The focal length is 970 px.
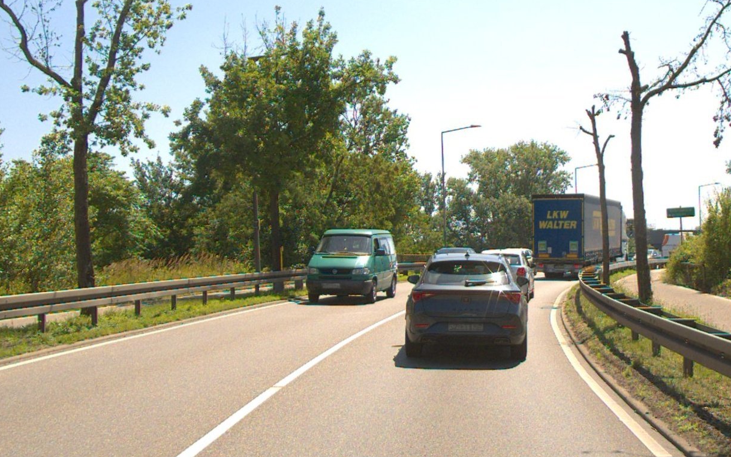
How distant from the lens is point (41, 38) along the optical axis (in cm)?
1978

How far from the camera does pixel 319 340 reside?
1610 centimetres

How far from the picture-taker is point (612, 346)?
534 inches

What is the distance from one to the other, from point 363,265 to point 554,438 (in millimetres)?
18731

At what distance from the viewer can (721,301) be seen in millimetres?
22347

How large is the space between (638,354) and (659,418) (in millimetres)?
3385

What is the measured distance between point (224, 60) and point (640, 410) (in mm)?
23780

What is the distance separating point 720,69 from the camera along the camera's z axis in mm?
16761

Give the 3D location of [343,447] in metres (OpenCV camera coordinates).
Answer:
(-0.17, 1.62, 7.52)

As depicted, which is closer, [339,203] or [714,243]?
[714,243]

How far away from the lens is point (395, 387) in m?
10.8

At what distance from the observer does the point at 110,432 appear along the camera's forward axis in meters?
8.16

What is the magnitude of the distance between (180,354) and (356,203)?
140ft

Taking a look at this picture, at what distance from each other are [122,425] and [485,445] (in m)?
3.20

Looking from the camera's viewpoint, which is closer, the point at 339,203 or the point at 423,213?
the point at 339,203

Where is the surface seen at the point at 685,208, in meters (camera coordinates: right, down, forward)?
(11.75, -0.71, 34.94)

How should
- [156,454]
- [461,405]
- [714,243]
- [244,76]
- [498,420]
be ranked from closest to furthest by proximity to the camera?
1. [156,454]
2. [498,420]
3. [461,405]
4. [714,243]
5. [244,76]

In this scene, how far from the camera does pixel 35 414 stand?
8977mm

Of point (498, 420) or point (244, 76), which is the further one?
point (244, 76)

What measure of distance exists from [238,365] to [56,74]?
349 inches

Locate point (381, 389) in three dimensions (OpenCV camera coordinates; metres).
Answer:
(0.18, 1.68, 10.57)

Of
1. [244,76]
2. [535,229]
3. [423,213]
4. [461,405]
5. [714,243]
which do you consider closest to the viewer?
[461,405]

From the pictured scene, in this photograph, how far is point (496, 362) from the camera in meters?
13.2
